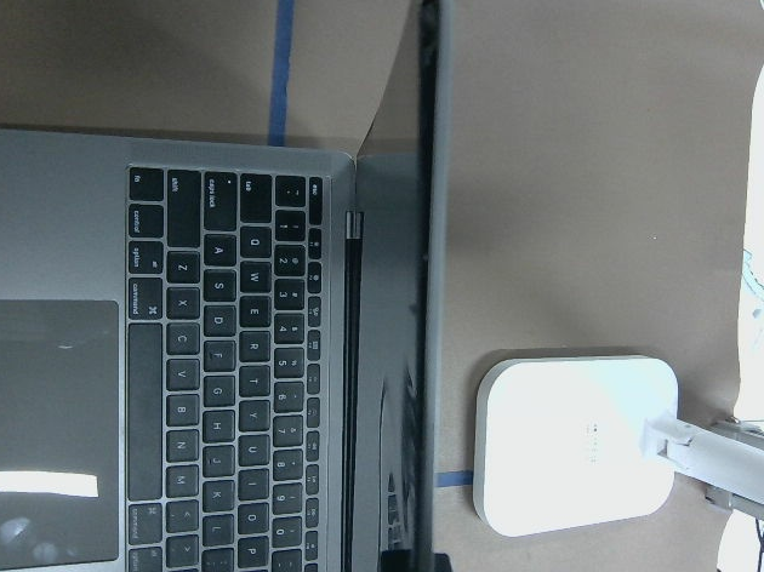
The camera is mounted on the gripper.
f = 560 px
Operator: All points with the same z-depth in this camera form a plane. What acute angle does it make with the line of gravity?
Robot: approximately 68°
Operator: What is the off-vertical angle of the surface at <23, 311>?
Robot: approximately 89°
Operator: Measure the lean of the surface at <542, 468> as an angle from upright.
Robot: approximately 86°
